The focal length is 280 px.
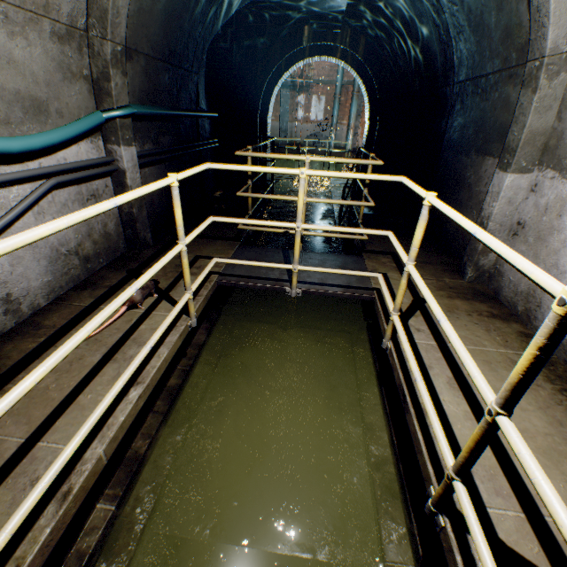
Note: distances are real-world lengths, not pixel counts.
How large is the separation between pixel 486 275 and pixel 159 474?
13.0ft

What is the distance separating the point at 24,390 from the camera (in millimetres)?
1045

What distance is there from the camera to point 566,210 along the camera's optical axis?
2426 mm

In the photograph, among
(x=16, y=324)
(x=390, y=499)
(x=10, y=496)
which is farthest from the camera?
(x=16, y=324)

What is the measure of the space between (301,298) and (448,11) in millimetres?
4649

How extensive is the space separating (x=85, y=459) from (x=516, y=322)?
365 centimetres

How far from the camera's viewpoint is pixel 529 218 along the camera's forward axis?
2.84 metres

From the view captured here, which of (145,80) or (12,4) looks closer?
(12,4)

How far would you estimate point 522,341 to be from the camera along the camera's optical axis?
2.56 meters

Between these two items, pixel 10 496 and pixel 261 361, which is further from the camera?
pixel 261 361

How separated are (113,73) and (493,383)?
441cm

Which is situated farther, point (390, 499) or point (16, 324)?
point (16, 324)

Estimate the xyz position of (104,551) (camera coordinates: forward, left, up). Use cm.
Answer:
(185, 117, -174)

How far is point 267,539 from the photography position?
6.70 feet

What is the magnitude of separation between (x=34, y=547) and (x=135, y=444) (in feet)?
3.61

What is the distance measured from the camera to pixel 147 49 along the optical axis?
11.8 ft

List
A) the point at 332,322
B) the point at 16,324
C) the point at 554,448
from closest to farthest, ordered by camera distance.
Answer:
the point at 554,448 < the point at 16,324 < the point at 332,322

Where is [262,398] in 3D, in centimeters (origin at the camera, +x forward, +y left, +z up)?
(307, 23, -124)

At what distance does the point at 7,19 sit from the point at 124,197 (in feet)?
6.26

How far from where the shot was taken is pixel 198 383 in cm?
304

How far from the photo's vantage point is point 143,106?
3578mm

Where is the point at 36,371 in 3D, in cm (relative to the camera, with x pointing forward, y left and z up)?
(110, 96, -34)

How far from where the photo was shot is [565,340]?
233 centimetres
